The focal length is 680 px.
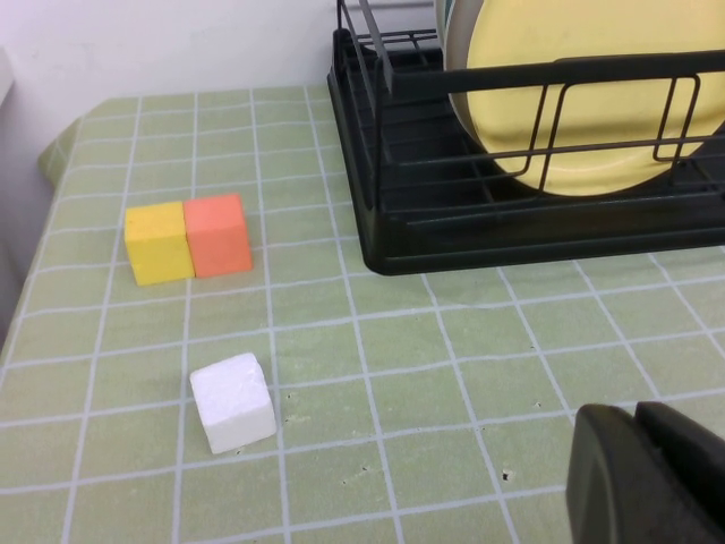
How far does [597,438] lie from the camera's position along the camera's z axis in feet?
0.33

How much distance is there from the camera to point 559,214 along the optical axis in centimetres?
46.3

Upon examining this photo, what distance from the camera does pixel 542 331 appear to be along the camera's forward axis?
420 mm

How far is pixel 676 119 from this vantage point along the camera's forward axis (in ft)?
1.61

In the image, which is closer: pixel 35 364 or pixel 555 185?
pixel 35 364

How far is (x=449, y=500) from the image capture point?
0.33 m

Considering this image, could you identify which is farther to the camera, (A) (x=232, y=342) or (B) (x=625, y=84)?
(B) (x=625, y=84)

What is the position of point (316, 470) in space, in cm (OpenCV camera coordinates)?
(-2.2, 9.6, 34.9)

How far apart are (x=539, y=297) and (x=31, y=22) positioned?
1.684 ft

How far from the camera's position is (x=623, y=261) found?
0.47 metres

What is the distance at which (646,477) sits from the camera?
3.40 inches

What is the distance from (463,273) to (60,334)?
0.864 ft

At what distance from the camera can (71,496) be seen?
13.54 inches

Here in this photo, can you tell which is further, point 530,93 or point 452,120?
point 452,120

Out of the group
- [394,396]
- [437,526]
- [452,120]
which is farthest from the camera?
[452,120]

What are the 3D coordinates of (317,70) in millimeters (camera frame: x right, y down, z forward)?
(-42, -216, 704)

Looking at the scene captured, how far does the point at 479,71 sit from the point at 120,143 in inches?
14.74

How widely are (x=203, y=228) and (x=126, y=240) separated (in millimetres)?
49

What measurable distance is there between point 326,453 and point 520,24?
0.30 metres

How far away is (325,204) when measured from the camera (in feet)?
1.76

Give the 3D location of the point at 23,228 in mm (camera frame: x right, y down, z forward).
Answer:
(-362, -57, 744)

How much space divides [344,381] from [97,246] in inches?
8.95

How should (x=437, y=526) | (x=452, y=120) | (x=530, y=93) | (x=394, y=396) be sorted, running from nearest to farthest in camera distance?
(x=437, y=526) → (x=394, y=396) → (x=530, y=93) → (x=452, y=120)
